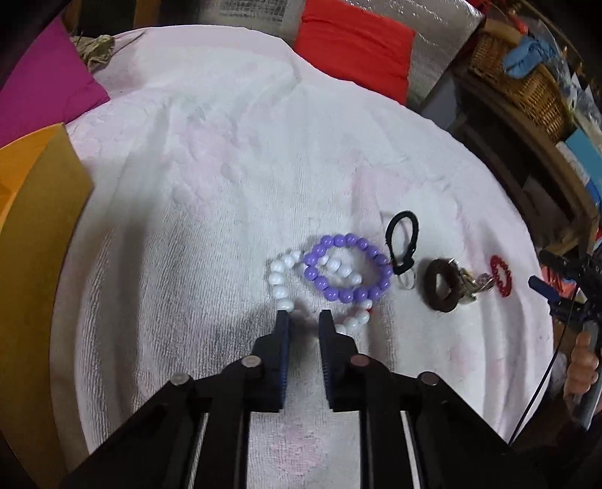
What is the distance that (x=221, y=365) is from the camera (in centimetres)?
10.4

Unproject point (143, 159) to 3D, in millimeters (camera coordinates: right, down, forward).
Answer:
(-127, -80, 142)

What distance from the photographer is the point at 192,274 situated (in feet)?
0.404

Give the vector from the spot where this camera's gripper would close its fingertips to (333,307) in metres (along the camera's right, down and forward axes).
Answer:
(0.021, -0.004, 0.011)

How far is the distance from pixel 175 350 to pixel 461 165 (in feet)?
1.753

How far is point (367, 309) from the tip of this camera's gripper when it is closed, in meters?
0.045

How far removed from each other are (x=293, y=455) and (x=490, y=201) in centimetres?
51.3

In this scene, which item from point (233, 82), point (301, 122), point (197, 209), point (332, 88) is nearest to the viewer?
point (197, 209)

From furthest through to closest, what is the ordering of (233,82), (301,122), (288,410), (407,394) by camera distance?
(233,82) > (301,122) > (288,410) > (407,394)

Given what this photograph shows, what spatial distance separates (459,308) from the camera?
170 mm

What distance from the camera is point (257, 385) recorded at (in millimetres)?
68

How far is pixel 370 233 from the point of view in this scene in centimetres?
17.5

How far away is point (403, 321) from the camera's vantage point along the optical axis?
0.147 m

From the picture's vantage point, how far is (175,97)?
198 mm

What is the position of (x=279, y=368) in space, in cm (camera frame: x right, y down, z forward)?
(-0.8, 3.9, 7.6)

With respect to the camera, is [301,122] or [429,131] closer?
[301,122]

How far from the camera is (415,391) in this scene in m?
0.061

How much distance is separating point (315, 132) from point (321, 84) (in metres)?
0.232

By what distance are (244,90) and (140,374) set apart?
0.337 meters

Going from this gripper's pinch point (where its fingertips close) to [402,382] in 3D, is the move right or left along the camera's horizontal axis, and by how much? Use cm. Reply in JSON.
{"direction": "right", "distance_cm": 3.5}

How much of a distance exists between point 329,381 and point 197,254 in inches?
4.04

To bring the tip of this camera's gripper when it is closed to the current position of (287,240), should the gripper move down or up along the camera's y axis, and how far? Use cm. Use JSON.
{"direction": "up", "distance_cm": 4.7}

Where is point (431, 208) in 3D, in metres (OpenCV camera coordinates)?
(0.142, -0.055, 0.220)

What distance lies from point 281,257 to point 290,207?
4.3 centimetres

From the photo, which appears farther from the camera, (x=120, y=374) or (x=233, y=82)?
(x=233, y=82)

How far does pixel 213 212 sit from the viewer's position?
5.75 inches
